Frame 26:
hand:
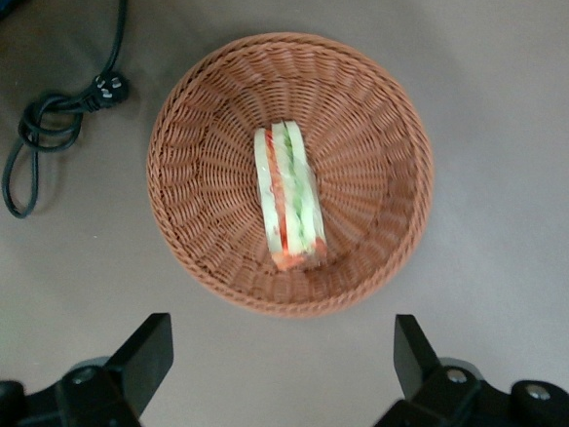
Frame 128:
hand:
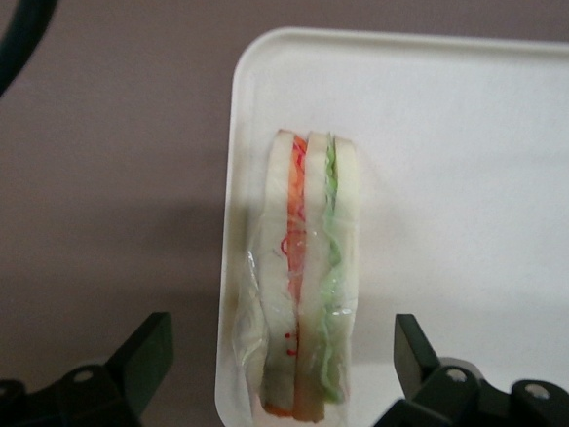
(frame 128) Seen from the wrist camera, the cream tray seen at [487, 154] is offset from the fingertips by 0.115 m to the right.
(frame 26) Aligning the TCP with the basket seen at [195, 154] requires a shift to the left.
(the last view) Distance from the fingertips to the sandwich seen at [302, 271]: 0.029 m.
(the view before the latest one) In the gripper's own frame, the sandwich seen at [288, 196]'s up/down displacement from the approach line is 0.023 m up.
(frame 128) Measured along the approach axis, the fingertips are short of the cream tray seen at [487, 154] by 0.071 m.
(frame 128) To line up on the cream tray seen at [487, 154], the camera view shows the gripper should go up.
